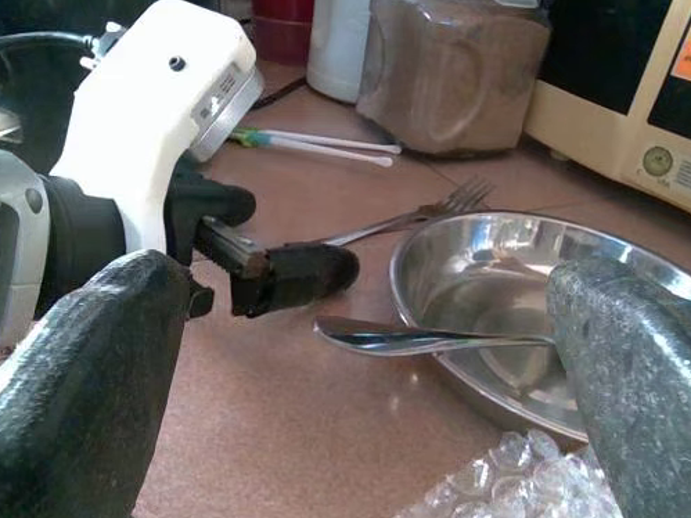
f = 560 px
I'd like to know the distance between the spoon at <428, 335> and point <598, 317>. Answer in meters. 0.122
I'd like to know the distance between point <51, 189> and point <654, 168>. Answer in meters. 0.363
I'd like to know the distance between point <403, 407> and point <405, 259>. Answer in meters. 0.074
I'd like to know the distance between point <236, 496> and point <658, 258>. Answer in meters. 0.221
Which is further off, point <658, 258> or point <403, 407>? point <658, 258>
